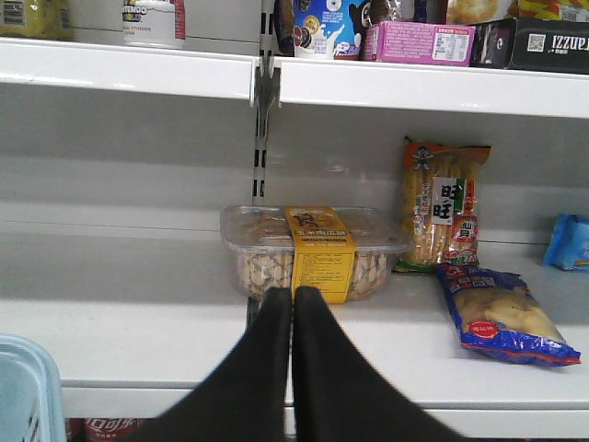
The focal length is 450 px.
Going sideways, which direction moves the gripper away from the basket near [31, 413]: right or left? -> right
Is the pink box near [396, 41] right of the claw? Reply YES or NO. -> YES
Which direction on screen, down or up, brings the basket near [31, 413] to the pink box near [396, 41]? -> up
